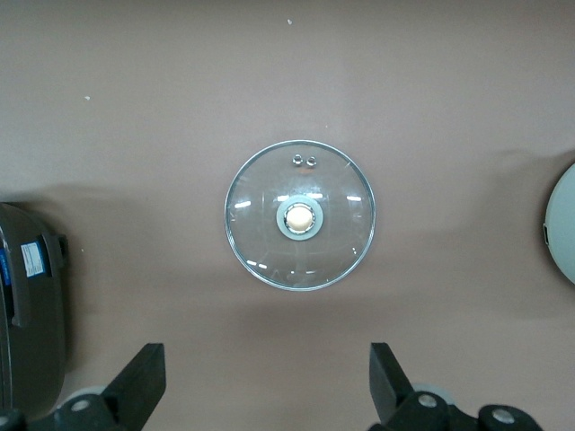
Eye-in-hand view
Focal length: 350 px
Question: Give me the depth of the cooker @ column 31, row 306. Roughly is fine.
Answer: 46 cm

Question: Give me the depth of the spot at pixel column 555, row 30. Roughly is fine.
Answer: 53 cm

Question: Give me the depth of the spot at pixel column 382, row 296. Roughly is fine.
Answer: 56 cm

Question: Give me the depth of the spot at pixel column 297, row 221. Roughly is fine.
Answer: 50 cm

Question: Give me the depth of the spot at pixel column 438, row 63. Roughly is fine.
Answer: 53 cm

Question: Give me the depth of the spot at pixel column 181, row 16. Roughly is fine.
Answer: 54 cm

